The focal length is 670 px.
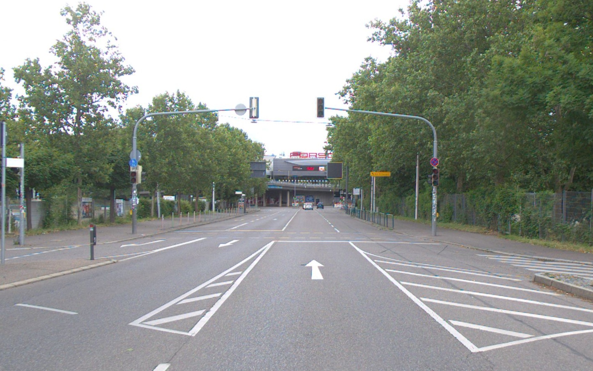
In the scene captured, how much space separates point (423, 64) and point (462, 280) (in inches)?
1092

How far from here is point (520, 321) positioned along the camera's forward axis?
8861mm

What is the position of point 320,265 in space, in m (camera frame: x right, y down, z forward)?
(0.61, 1.95, 17.02)

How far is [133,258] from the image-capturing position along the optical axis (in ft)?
62.2

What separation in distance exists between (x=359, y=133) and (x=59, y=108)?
3998 centimetres

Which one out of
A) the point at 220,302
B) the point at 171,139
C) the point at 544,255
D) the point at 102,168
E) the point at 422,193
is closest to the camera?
the point at 220,302

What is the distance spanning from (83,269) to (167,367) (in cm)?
972

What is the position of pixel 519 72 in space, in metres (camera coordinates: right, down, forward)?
(8.34, -4.03, 24.64)

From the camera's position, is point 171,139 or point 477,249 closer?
point 477,249

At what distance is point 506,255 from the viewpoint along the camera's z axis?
22.2 meters

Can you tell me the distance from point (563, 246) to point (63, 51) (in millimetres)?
26109

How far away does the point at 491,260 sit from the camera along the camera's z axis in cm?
1980

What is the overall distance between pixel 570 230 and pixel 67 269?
2019 cm

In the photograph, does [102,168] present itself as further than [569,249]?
Yes

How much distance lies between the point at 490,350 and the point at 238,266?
10.3 metres

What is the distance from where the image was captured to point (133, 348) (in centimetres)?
726

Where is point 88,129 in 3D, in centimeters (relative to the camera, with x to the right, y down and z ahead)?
(-1084, -276, 3538)

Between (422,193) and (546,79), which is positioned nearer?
(546,79)

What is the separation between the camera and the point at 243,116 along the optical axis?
1324 inches

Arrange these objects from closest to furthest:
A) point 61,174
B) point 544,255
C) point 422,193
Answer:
point 544,255 < point 61,174 < point 422,193

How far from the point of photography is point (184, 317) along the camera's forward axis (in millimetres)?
9227

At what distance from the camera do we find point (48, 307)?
10086 mm

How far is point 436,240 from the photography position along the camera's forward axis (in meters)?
30.2
